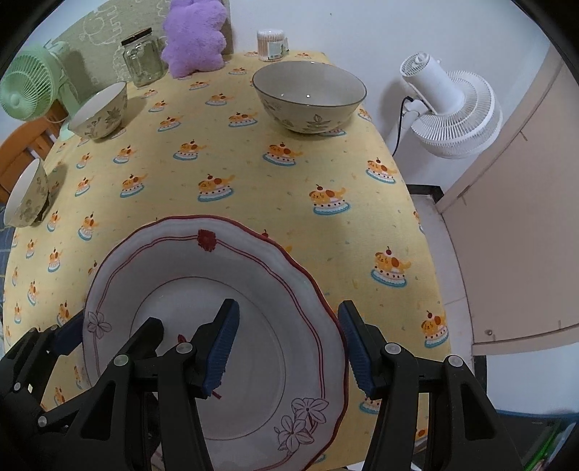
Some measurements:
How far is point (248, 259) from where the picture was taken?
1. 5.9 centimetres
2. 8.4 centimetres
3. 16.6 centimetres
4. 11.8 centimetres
4.
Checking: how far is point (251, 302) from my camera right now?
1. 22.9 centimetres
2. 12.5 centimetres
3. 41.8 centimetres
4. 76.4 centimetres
2.
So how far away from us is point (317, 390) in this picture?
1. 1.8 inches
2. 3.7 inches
2.
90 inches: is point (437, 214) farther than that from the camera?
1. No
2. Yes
1.
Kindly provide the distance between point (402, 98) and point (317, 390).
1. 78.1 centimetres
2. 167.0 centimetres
1.
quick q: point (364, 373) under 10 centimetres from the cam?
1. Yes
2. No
1.
